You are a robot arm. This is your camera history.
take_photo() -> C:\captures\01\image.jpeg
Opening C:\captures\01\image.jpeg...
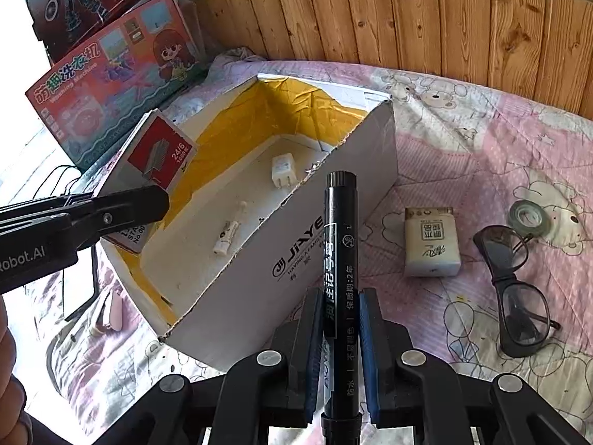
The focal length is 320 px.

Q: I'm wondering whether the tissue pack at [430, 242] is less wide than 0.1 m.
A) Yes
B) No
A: A
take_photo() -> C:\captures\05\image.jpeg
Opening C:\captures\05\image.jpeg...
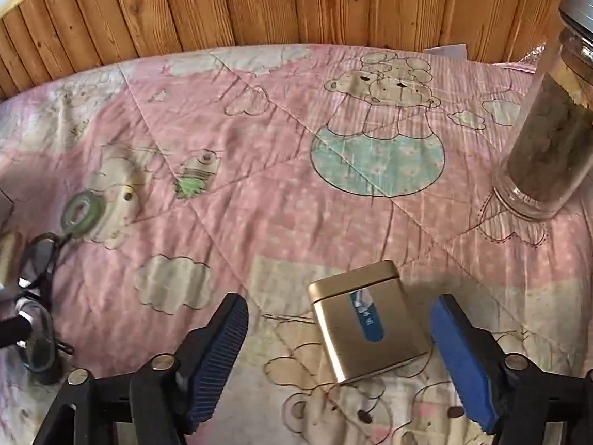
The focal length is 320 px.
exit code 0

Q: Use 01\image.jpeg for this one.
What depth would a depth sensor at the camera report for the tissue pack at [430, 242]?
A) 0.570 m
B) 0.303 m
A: B
